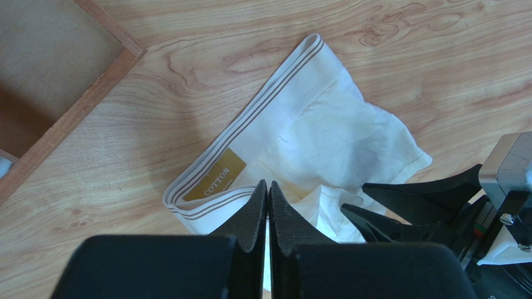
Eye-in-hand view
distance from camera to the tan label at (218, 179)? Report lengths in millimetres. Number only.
236
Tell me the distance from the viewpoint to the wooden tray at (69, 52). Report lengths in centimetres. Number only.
16.8
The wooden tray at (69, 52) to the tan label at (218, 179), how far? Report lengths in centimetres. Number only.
13.7
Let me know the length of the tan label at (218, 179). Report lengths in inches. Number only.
1.9
